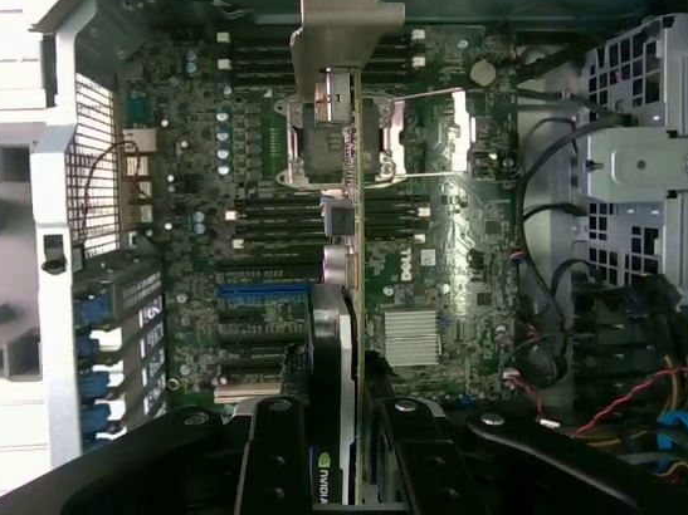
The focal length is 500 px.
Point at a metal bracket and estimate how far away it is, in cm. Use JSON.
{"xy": [634, 163], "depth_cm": 31.9}
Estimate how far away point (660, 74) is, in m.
0.32
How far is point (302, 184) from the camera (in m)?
0.39
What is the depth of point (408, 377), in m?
0.40
